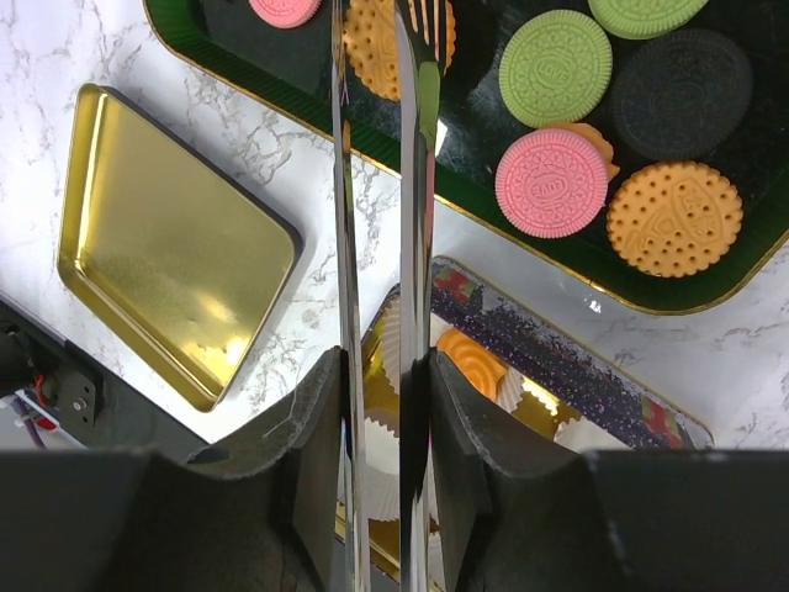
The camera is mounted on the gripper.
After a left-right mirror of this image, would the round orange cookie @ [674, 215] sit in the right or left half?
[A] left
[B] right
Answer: A
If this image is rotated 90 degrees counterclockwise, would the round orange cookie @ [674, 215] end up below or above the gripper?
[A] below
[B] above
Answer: B
